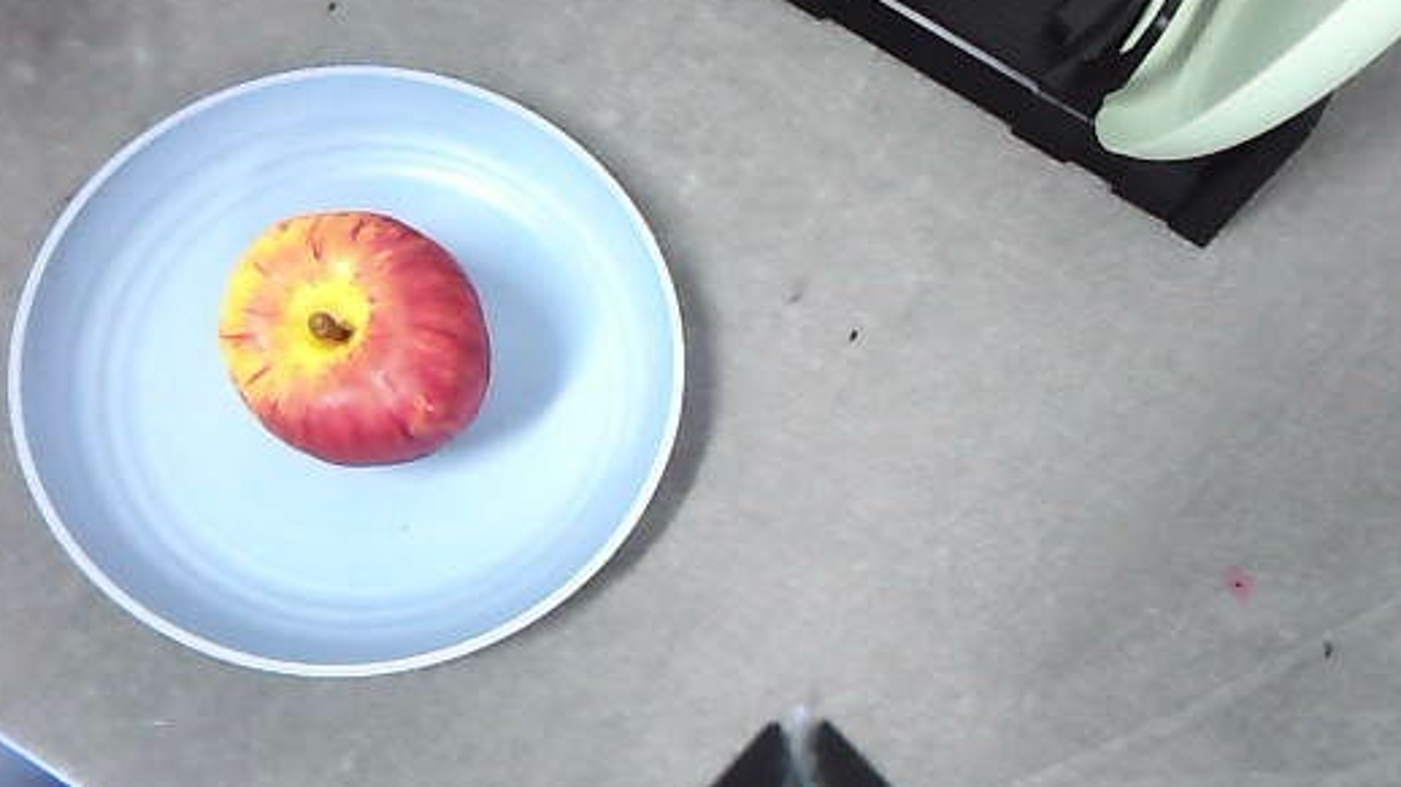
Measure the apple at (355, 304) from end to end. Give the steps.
True size ≈ 7.2 cm
Edge pixels: (355, 212), (355, 463)
Apparent size = 463 - 212 = 251 px
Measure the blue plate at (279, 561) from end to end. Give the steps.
True size ≈ 20.1 cm
Edge pixels: (12, 371), (682, 371)
Apparent size = 682 - 12 = 670 px
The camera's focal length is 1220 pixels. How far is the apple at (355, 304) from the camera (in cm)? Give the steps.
Distance = focal length · true size / apparent size = 1220 · 7.2 / 251 = 35.0 cm
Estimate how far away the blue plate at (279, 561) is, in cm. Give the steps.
Distance = focal length · true size / apparent size = 1220 · 20.1 / 670 = 36.6 cm
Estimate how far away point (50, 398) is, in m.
0.382
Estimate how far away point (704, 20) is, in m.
0.454
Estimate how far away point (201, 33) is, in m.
0.426
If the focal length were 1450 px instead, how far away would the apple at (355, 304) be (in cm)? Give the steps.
Distance = focal length · true size / apparent size = 1450 · 7.2 / 251 = 41.6 cm
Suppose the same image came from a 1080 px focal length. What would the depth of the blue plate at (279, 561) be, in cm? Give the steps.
Distance = focal length · true size / apparent size = 1080 · 20.1 / 670 = 32.4 cm
